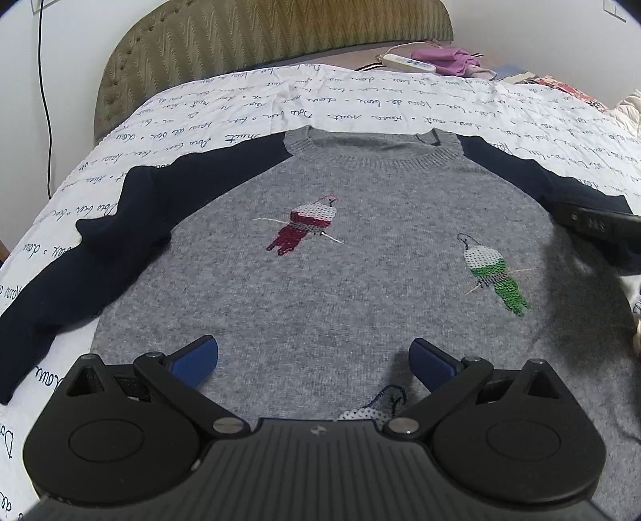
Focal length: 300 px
Which lies at a shorter distance from the camera: point (410, 150) or the red sequin bird at (307, 229)?
1: the red sequin bird at (307, 229)
2: point (410, 150)
1: the red sequin bird at (307, 229)
Which lies at a shorter distance from the camera: the grey bird-embroidered sweater at (361, 281) or point (324, 23)?
1: point (324, 23)
2: the grey bird-embroidered sweater at (361, 281)
2: the grey bird-embroidered sweater at (361, 281)
Which lies at a shorter distance from the camera: the green bird at (495, 273) or point (177, 91)?
1: the green bird at (495, 273)
2: point (177, 91)
1: the green bird at (495, 273)
Which lies at a shorter distance from the camera: point (98, 161) or point (138, 52)?
1: point (98, 161)
2: point (138, 52)
1: point (98, 161)
Which lies at a shorter distance from the camera: point (194, 398) or point (101, 269)?
1: point (101, 269)
2: point (194, 398)
2: point (194, 398)
Point (101, 269) and the grey bird-embroidered sweater at (361, 281): distance?
1: 37.2 centimeters
2: 21.1 centimeters
2: 21.1 centimeters
Say how far the red sequin bird at (307, 229) is from point (194, 398).
1: 17.7 centimeters
2: 29.8 centimeters
3: 50.5 centimeters
4: 10.4 centimeters
1: 17.7 centimeters
